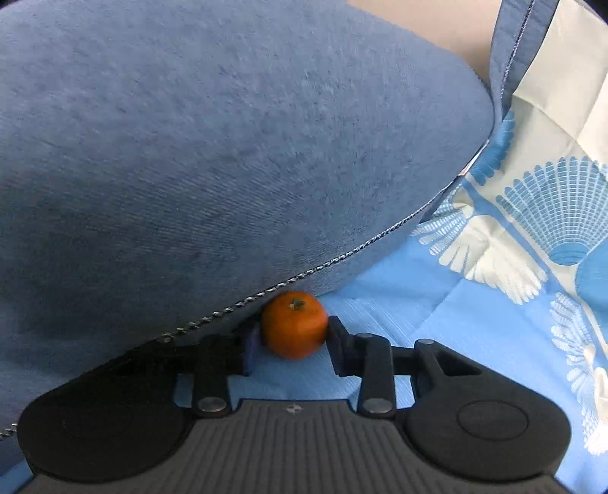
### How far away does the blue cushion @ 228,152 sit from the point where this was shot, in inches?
2.6 inches

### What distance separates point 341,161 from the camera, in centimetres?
9.7 centimetres

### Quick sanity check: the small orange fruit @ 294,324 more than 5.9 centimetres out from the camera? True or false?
true

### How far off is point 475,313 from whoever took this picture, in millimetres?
205 millimetres

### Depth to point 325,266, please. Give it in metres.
0.159 metres

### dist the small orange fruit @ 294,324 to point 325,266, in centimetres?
4.1 centimetres

